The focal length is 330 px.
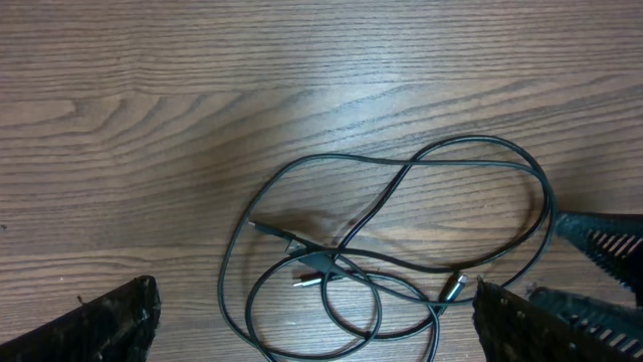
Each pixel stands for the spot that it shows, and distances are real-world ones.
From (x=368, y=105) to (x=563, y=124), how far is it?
6.80 inches

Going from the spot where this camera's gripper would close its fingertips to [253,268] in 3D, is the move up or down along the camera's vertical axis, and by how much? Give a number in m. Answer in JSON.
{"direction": "down", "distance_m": 0.042}

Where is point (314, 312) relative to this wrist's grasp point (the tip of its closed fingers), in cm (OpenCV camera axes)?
(-0.6, 8.4, 20.0)

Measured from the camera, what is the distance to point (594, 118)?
0.925ft

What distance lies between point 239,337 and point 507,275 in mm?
253

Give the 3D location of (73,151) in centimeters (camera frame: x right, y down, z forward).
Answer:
(-20.1, -2.5, 26.1)

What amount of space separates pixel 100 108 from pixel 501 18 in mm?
332

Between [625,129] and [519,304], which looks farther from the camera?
[625,129]

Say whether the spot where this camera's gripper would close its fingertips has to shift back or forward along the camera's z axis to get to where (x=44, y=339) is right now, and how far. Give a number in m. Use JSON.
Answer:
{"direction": "back", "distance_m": 0.036}

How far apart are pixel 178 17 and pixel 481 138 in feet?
0.867

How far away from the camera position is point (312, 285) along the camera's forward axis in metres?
0.288

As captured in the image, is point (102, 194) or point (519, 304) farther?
point (102, 194)

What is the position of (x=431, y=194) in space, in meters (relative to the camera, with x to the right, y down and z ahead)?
(0.095, 0.011, 0.284)

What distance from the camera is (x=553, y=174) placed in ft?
0.944

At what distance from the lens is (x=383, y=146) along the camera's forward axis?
27.5 cm

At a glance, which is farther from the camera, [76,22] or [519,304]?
[76,22]

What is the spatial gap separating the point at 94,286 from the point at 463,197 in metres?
0.330

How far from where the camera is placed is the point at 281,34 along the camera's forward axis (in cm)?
25.7

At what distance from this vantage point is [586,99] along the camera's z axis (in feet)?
0.915

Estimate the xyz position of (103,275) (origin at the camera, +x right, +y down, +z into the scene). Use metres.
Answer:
(-0.188, 0.080, 0.278)

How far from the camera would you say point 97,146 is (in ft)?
0.858

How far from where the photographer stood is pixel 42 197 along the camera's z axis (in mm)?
265

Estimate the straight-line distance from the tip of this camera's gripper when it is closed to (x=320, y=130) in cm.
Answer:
19.1

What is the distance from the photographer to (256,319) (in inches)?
11.53

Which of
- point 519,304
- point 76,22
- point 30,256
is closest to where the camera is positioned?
point 519,304

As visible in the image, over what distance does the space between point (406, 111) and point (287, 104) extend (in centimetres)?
9.8

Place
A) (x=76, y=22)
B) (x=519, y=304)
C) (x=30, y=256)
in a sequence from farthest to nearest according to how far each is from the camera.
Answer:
(x=30, y=256) → (x=76, y=22) → (x=519, y=304)
